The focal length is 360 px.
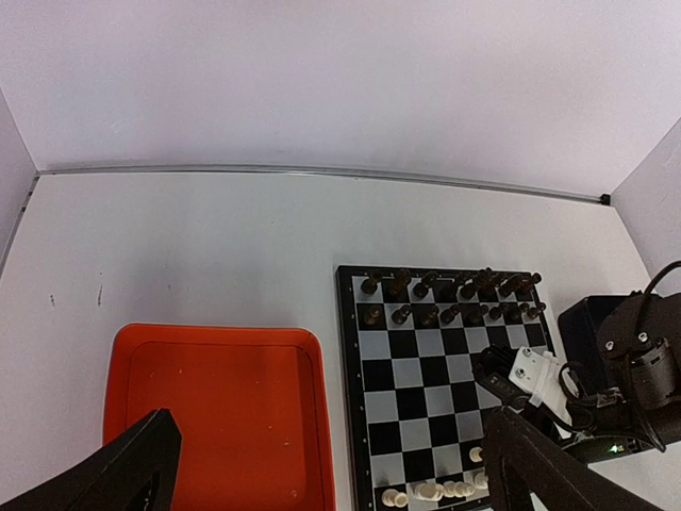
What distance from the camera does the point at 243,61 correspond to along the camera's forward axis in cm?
36.9

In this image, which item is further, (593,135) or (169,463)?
(593,135)

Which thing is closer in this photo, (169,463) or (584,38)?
(169,463)

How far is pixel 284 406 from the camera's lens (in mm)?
323

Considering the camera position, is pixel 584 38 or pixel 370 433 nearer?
pixel 370 433

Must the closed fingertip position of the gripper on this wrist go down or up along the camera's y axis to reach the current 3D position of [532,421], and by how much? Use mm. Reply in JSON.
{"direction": "down", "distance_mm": 86}

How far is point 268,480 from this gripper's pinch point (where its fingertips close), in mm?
250

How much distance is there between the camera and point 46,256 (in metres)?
0.350

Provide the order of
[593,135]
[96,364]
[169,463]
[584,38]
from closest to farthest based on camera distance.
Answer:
1. [169,463]
2. [96,364]
3. [584,38]
4. [593,135]

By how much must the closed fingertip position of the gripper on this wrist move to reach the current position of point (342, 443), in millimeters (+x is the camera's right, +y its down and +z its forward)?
(11, 131, 219)

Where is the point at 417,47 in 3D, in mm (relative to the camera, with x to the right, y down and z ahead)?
(104, -240, 378)

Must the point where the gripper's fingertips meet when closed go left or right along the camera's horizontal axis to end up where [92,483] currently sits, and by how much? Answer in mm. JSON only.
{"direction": "left", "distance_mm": 49}

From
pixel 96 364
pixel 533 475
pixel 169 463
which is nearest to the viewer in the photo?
pixel 533 475

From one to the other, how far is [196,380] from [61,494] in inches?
11.50

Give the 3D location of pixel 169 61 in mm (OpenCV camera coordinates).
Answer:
(-184, -216, 350)

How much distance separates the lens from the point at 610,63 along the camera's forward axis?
0.386 meters

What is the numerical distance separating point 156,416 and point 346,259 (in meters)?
0.355

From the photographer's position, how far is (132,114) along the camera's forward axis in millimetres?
398

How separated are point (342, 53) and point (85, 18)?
0.980 ft

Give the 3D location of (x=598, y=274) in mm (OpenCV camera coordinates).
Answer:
(472, 43, 519)

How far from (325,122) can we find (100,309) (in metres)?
0.359

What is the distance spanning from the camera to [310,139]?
48.5 cm

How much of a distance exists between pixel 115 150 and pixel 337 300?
1.219ft

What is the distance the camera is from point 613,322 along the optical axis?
0.612 ft

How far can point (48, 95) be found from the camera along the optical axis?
33.7 cm

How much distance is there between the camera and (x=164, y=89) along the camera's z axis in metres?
0.380

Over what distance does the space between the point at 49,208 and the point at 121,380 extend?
27.7cm
